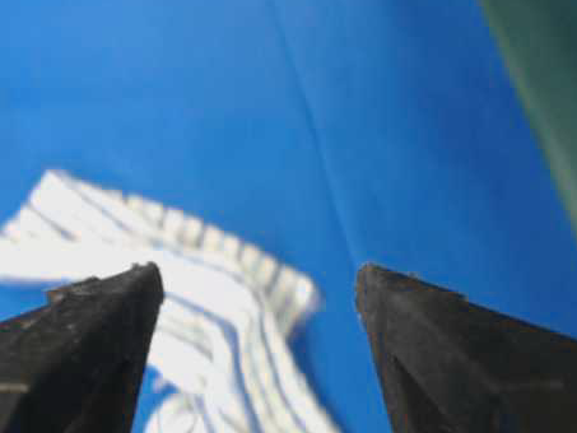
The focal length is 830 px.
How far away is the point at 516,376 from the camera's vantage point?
0.286 feet

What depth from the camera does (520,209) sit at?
1.811 feet

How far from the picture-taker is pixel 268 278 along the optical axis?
0.506 metres

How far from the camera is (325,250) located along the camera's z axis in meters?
0.521

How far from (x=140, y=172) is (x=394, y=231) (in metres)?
0.166

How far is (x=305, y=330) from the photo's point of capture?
496mm

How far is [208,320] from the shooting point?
1.604 ft

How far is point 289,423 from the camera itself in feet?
1.539

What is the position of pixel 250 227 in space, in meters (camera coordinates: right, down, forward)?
(-0.024, 0.007, 0.521)

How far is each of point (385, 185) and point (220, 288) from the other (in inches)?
5.24

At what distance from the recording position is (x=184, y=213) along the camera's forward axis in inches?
20.38

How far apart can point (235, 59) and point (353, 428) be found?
26.4 centimetres

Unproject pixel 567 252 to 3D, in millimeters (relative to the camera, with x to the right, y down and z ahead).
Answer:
(180, 24, 541)

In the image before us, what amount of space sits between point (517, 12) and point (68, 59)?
1.023 feet

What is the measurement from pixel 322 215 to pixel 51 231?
169 mm

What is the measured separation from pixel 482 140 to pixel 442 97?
0.042 metres

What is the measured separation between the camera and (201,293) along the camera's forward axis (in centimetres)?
49.2

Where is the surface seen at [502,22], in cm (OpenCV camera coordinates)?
(15.3, -13.9, 60.2)

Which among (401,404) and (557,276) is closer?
(401,404)

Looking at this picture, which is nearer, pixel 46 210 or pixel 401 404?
pixel 401 404
